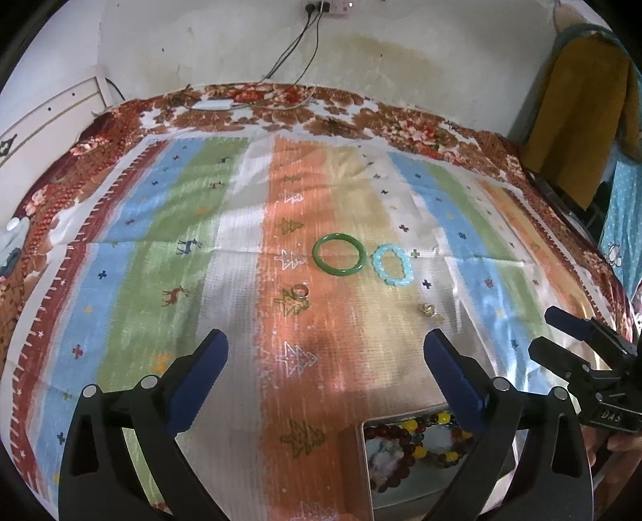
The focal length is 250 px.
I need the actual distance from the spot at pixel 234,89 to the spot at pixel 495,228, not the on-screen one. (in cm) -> Around 97.8 cm, point to point.
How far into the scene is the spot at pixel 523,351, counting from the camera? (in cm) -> 28.1 cm from the camera.
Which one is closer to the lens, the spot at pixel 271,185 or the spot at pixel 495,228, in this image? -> Should be the spot at pixel 271,185.
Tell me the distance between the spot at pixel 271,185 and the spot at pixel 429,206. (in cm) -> ~32.1 cm
